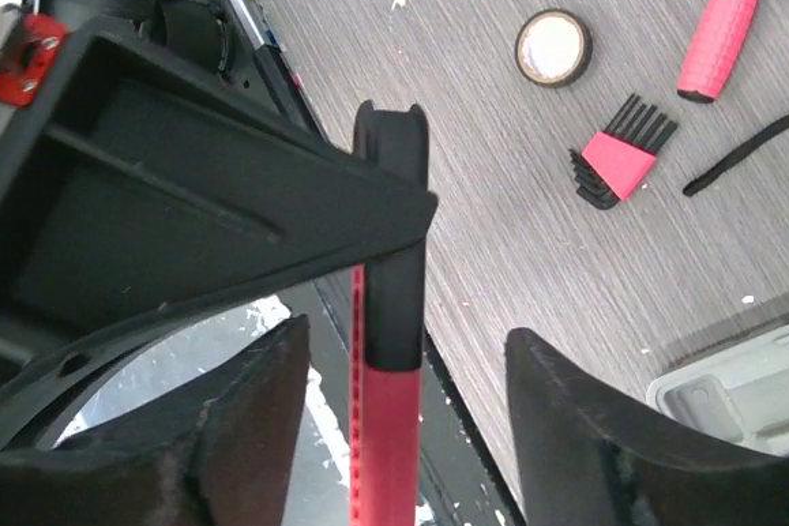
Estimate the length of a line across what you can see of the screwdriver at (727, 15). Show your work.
Real size: about 2.1 cm
Edge pixels: (707, 7), (749, 25)
Size in the image = sqrt((749 - 707)^2 + (25 - 7)^2) = 46 px
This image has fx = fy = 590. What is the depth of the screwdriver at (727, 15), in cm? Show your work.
Distance from the camera = focal length * real size / size in the image = 590 * 2.1 / 46 = 26.9 cm
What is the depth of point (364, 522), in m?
0.144
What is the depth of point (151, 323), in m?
0.116
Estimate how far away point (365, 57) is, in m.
0.403
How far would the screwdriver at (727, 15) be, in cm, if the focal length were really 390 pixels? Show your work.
Distance from the camera = focal length * real size / size in the image = 390 * 2.1 / 46 = 17.8 cm
